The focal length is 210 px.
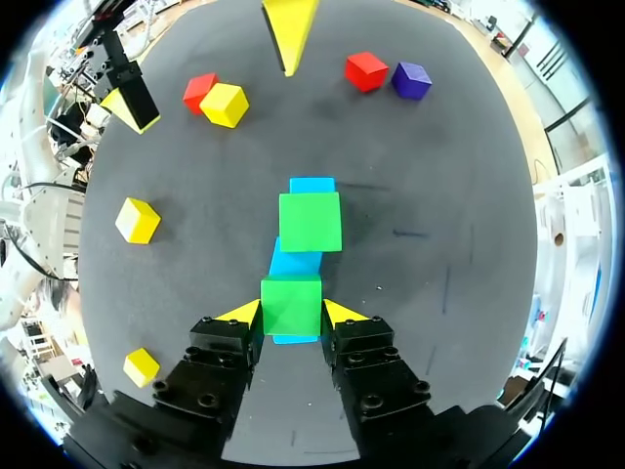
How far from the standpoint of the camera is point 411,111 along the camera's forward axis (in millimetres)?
168

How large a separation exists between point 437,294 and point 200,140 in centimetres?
26.7

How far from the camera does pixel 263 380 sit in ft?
0.480

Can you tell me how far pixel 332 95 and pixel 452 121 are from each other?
0.472ft

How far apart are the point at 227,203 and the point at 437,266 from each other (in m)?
0.192

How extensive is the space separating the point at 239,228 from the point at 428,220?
0.161 metres

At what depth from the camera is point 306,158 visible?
16.6 centimetres

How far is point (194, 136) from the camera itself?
0.175 meters

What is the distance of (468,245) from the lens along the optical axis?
0.151 m

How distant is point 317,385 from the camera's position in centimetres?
14.4

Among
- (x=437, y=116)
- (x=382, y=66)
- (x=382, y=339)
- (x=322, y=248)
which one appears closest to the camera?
(x=382, y=339)

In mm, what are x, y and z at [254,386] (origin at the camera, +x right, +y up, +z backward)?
(-41, -147, -146)

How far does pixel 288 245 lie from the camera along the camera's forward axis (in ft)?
0.328

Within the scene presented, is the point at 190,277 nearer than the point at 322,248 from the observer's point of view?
No

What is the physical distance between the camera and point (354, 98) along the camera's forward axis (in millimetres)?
172

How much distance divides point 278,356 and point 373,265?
0.109m

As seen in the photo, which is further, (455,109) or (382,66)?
(455,109)

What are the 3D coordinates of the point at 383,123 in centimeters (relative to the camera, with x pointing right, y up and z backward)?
(8.0, 9.9, -16.7)

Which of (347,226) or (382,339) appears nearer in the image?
(382,339)

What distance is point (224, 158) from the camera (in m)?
0.170

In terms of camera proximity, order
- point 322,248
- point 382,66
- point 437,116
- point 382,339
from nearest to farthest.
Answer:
point 382,339 < point 322,248 < point 382,66 < point 437,116

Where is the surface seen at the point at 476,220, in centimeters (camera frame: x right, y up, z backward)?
(18.0, 0.7, -15.3)

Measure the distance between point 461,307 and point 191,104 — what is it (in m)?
0.334
